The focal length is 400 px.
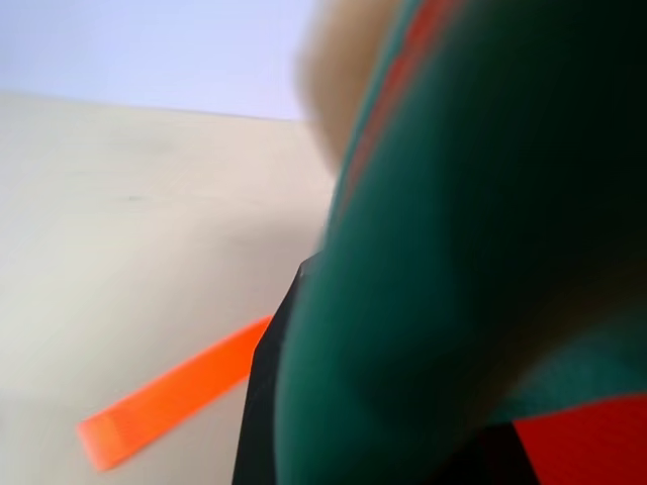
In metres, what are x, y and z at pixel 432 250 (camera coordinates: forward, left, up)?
(0.076, -0.022, -0.001)

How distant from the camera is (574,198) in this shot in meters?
0.066

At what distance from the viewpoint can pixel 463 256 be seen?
7.4cm

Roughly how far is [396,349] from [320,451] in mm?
29

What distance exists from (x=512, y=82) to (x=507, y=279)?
35mm

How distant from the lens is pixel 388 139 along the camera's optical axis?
0.083 m

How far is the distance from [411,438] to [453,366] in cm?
1.7

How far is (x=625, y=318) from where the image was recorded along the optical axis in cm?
7.6

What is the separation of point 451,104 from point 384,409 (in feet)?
0.185

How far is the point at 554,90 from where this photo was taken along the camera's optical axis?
6.3 cm

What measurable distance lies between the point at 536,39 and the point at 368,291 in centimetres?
5.2

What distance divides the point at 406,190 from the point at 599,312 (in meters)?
0.044

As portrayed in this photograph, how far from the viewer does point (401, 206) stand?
79 mm

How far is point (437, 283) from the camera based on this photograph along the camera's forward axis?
2.99 inches

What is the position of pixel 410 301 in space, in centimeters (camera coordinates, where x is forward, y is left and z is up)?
(7.6, -1.8, -1.1)

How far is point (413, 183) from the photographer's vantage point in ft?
0.258

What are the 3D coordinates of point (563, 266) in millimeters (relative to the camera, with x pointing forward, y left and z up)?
(72, -45, -4)

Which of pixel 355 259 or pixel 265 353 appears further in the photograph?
pixel 355 259

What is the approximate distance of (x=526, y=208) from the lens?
0.069 meters

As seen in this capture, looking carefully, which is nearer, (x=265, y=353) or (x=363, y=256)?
(x=265, y=353)
